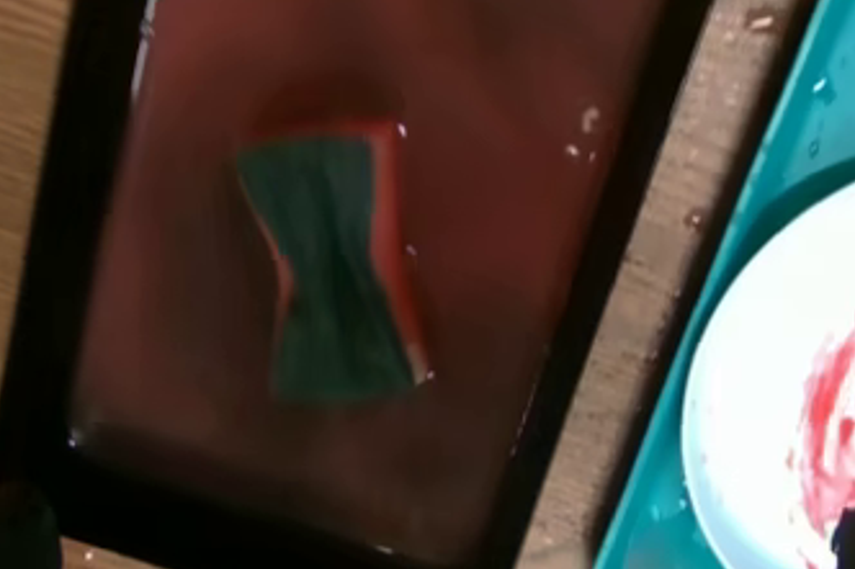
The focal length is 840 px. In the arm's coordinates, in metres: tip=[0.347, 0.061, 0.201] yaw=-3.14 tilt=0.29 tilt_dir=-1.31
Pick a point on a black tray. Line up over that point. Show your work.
Black tray: pixel (302, 567)
Going straight down, the gripper lands at: (494, 223)
Gap right in the picture ≈ -0.070 m
Gap up in the picture ≈ -0.134 m
Picture right, in the arm's axes = (cos(yaw), sin(yaw)) = (cos(-3.14), sin(-3.14)) = (-1.000, -0.002)
Picture up, in the arm's axes = (-sin(yaw), cos(yaw)) = (0.002, -1.000)
Move = gap right × picture right + gap up × picture up = -0.070 × (-1.000, -0.002) + (-0.134) × (0.002, -1.000) = (0.070, 0.134) m
Goal = tip + move = (0.347, 0.061) + (0.070, 0.134) = (0.417, 0.195) m
Length of the move = √(0.070² + 0.134²) = 0.151 m
Lined up before the move (within 0.02 m)? 0.151 ≥ 0.02, so no
